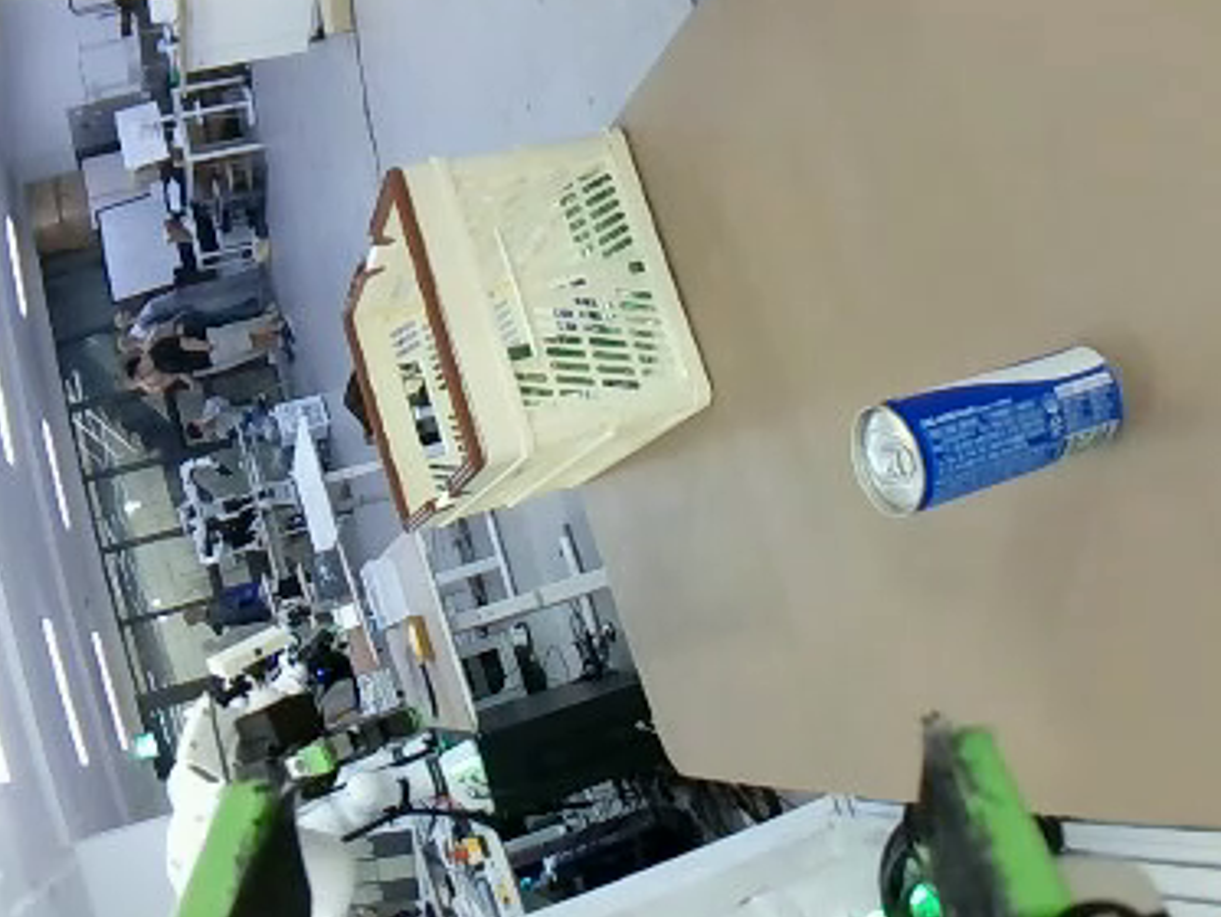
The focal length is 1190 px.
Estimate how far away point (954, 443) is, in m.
0.528
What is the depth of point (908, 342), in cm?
70.8
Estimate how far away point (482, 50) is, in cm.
357.1
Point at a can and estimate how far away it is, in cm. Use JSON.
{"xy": [934, 447], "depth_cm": 52.4}
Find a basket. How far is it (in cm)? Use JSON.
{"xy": [518, 332], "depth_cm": 91.0}
